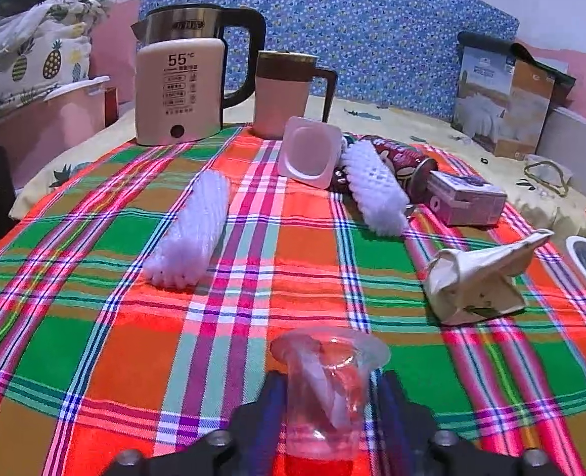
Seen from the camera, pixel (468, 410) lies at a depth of 107 millimeters.
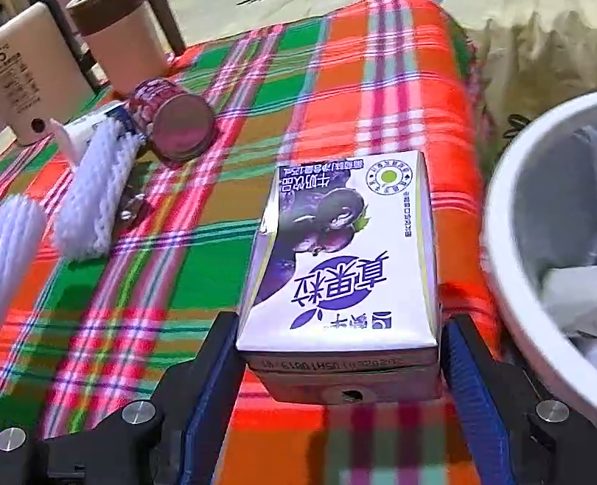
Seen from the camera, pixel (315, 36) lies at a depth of 423 millimeters.
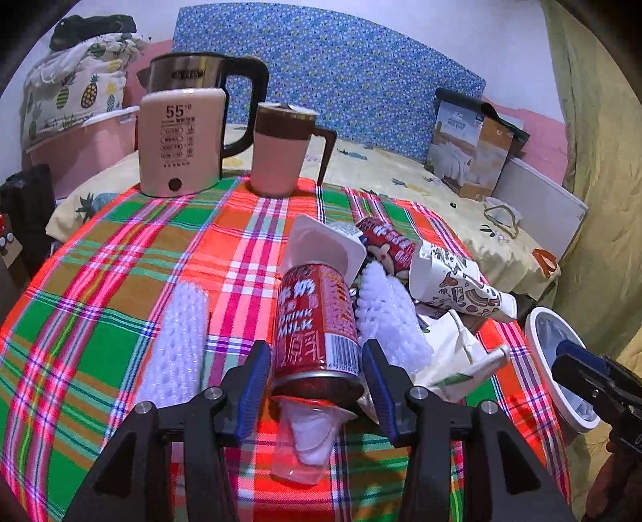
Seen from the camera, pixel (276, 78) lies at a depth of 963 millimeters.
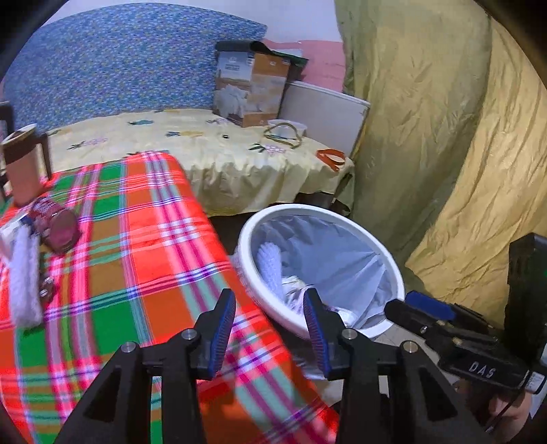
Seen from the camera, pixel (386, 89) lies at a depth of 706 millimeters.
